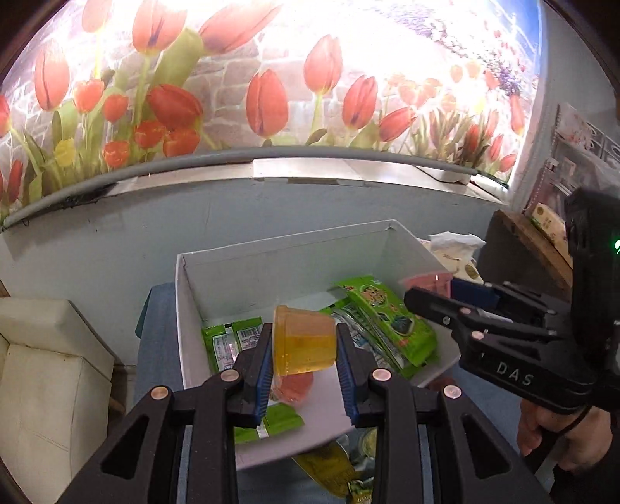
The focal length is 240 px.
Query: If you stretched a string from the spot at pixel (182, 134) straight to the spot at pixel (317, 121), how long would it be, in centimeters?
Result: Best guess: 19.7 cm.
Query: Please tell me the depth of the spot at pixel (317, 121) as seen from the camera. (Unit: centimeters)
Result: Depth: 30.9 cm.
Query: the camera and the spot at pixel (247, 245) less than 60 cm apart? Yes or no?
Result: Yes
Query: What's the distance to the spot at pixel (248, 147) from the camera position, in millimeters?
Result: Maybe 307 mm.
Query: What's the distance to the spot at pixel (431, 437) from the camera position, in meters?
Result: I'd estimate 0.058 m.
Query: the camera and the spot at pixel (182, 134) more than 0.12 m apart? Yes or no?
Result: Yes
